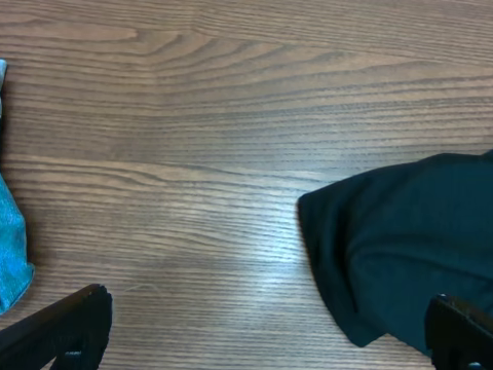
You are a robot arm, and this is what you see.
* **the black garment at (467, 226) L/R of the jaws:** right
* **the black garment forward separation from the jaw tips along the tool axis:** 148 mm
